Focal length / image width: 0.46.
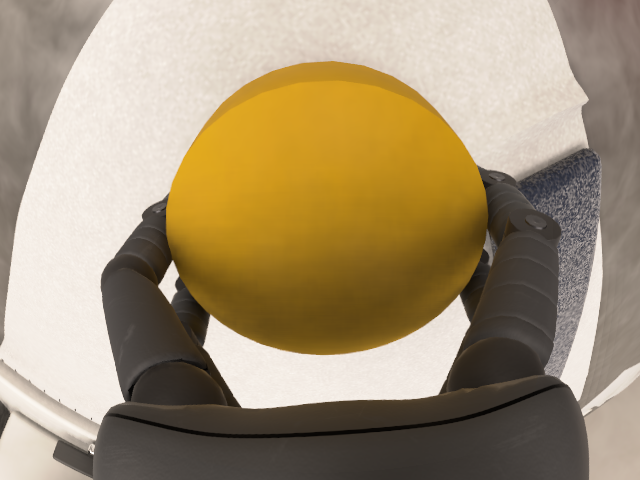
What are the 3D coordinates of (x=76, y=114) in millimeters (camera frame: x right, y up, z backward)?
(-177, 91, -150)

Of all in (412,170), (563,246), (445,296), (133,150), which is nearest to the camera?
(412,170)

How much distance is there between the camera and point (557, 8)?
11.1 centimetres

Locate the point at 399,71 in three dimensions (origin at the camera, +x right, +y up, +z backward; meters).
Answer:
(0.047, 0.099, -0.150)

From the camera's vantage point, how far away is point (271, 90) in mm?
66

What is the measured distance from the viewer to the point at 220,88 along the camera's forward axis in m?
0.154

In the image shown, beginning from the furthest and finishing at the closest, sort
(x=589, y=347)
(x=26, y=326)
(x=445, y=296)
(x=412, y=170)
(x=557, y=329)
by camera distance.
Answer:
(x=589, y=347) → (x=26, y=326) → (x=557, y=329) → (x=445, y=296) → (x=412, y=170)

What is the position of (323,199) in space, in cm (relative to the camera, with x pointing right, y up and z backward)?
(0.1, 1.0, -7.0)

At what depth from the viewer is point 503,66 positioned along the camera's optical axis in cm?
14.2

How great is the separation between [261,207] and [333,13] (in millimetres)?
134

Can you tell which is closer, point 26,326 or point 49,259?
point 49,259

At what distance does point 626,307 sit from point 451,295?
537 millimetres

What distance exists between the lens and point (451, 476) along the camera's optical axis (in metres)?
0.022

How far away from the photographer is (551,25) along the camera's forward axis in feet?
0.390

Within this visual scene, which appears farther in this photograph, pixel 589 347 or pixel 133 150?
pixel 589 347

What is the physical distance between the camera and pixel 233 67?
0.147 metres

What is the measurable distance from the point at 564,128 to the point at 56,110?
0.386 metres

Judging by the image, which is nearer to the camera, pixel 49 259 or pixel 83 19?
pixel 83 19

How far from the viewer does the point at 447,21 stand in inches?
5.12

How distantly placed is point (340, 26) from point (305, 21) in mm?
20

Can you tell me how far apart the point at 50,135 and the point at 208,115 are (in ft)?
0.476

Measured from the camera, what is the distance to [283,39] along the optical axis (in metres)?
0.139

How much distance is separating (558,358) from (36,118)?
0.660 metres
